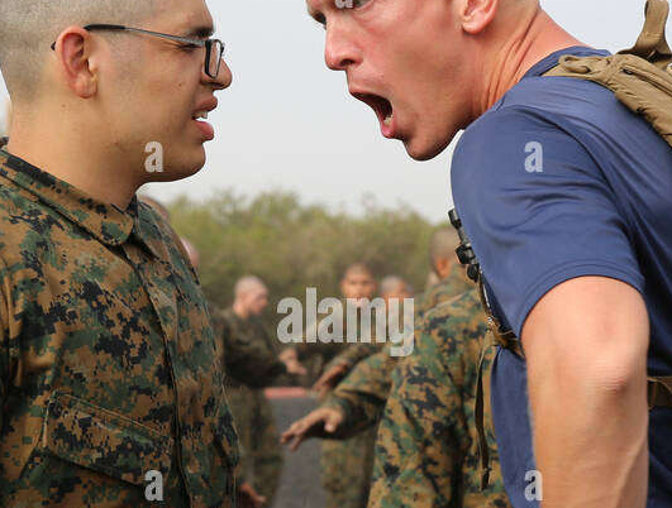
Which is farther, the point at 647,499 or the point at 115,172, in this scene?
the point at 115,172

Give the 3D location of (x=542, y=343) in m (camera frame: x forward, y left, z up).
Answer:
(1.99, -0.27, -0.11)

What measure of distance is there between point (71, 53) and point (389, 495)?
2145 millimetres

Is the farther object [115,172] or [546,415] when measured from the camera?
[115,172]

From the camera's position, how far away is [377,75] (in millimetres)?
2466

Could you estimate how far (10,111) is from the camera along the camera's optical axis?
3112mm

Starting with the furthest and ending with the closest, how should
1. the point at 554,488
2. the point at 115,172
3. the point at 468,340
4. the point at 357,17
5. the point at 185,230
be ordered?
the point at 185,230, the point at 468,340, the point at 115,172, the point at 357,17, the point at 554,488

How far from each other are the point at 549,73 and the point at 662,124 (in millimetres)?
217

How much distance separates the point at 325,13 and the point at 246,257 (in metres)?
55.1

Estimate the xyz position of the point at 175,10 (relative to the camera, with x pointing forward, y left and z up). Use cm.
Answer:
(300, 31, 46)

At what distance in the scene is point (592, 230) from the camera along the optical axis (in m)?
2.04

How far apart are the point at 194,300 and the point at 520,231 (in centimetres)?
122

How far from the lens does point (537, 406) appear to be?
1979 mm

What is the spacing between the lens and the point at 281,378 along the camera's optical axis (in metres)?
10.1

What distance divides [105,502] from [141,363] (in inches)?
10.7

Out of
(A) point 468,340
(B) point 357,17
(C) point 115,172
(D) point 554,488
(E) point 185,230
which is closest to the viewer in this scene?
(D) point 554,488

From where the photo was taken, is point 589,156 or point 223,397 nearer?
point 589,156

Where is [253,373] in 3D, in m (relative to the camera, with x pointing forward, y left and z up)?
(9.76, 0.52, -0.76)

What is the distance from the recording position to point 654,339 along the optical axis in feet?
7.11

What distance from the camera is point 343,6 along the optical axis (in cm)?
249

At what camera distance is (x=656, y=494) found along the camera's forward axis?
2.19 metres

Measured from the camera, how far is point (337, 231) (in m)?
57.4

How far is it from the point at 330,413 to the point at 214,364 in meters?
3.37
